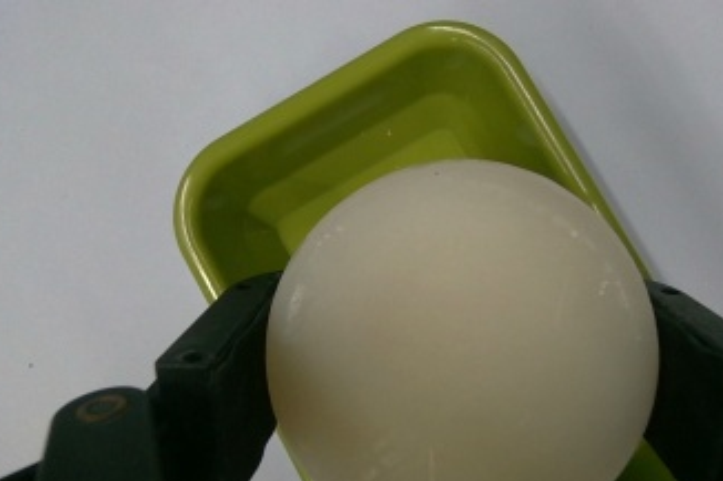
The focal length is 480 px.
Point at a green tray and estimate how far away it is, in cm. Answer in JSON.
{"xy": [431, 100], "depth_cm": 12.9}
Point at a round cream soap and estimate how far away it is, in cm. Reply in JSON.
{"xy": [462, 329], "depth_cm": 7.0}
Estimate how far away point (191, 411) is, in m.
0.06
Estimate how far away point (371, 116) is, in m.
0.12
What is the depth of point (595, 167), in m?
0.14
